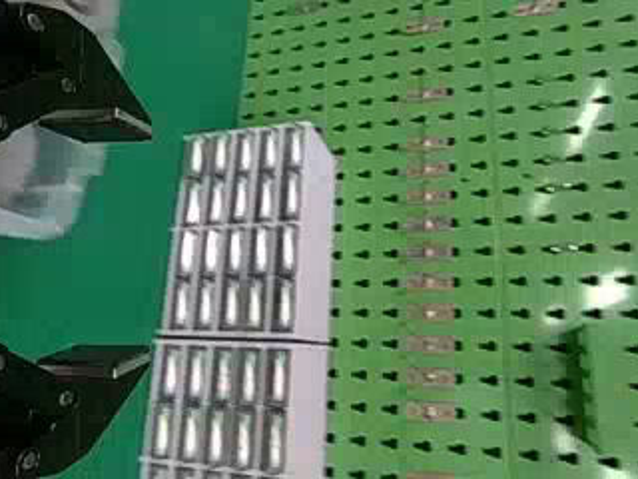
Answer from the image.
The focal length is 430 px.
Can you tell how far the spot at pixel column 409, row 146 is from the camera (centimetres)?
approx. 77.1 centimetres
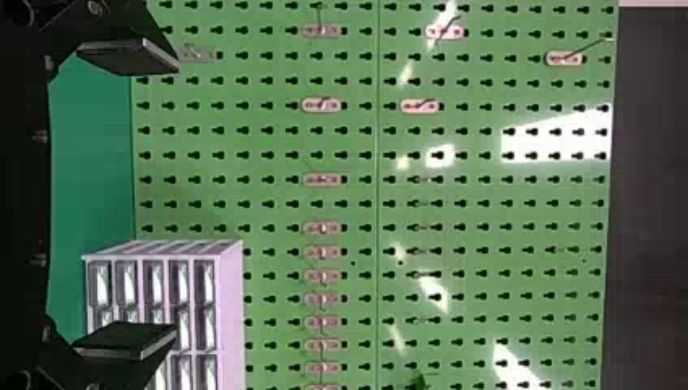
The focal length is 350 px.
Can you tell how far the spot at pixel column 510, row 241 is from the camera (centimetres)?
approx. 74.0 centimetres
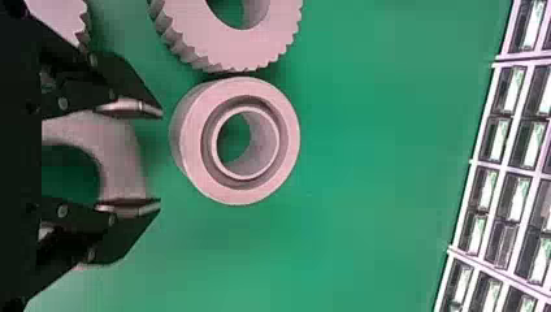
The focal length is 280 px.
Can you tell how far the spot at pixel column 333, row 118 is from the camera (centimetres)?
approx. 31.7 centimetres
